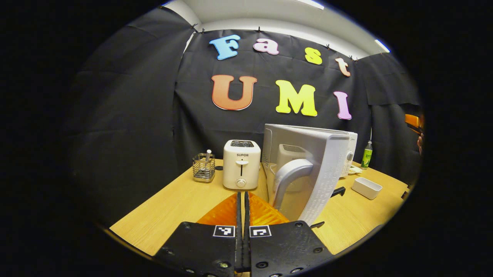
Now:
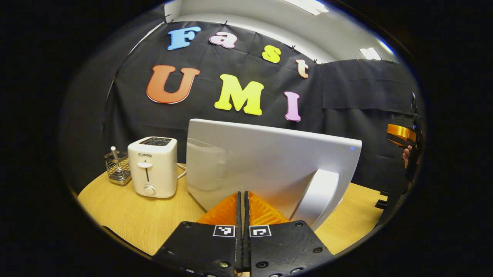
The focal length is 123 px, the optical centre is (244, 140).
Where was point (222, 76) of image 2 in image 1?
[277, 82]
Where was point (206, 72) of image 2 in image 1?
[262, 79]
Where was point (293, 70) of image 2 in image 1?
[336, 70]
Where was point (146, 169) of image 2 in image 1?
[241, 166]
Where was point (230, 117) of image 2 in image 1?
[291, 120]
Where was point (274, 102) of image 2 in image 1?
[326, 103]
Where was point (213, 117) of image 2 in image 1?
[276, 120]
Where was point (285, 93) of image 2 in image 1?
[335, 93]
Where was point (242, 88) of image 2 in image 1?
[297, 92]
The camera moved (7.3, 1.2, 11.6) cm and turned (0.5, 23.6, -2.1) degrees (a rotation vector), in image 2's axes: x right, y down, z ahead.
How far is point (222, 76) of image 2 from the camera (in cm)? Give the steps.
Match in image 1: (277, 82)
Lens distortion: too large to triangulate
Depth by eye ≈ 68.6 cm
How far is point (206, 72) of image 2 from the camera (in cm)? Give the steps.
Match in image 1: (262, 79)
Lens distortion: too large to triangulate
Depth by eye ≈ 63.5 cm
